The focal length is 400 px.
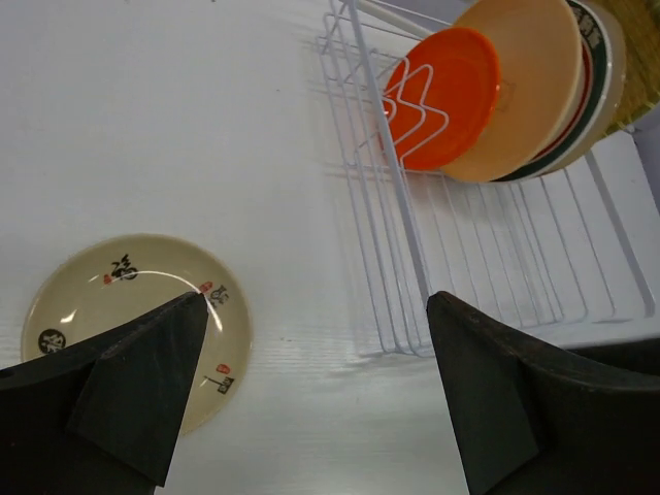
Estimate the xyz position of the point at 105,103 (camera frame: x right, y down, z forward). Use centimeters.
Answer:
(-19.5, -12.8, 34.2)

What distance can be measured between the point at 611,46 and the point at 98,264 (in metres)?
0.475

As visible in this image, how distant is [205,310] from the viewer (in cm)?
15.3

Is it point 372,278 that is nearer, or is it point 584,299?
point 372,278

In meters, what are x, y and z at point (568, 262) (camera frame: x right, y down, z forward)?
(0.331, 0.013, 0.561)

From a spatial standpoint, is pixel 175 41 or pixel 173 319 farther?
pixel 175 41

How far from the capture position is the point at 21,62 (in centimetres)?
32.2

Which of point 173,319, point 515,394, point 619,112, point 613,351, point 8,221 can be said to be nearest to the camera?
point 515,394

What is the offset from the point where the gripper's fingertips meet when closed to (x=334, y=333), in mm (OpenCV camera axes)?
(7, 57, 218)

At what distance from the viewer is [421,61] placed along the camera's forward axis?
43.4 centimetres

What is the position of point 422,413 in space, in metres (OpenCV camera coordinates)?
(0.085, 0.151, 0.381)

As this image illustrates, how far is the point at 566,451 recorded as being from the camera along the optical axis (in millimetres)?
64

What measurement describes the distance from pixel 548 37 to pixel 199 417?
0.435 metres

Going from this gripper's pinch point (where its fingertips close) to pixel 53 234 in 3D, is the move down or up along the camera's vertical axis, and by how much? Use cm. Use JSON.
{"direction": "up", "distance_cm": 3.0}

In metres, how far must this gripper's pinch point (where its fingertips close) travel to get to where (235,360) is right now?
0.189

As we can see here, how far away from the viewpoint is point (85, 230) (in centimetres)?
30.2

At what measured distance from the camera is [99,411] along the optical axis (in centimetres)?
8.3

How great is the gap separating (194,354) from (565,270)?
0.555 meters

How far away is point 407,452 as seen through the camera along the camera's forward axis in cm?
36.1

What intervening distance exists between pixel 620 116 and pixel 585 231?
25.9 cm

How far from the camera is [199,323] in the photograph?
144 mm

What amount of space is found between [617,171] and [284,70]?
24.88 inches

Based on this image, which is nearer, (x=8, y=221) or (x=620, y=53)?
(x=8, y=221)

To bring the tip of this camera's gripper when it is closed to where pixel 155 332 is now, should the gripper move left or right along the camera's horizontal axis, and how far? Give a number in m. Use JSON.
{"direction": "left", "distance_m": 0.042}

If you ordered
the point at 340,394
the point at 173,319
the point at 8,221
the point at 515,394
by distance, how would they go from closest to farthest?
the point at 515,394 < the point at 173,319 < the point at 8,221 < the point at 340,394

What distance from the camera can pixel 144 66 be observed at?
1.218 ft

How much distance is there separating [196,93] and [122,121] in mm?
77
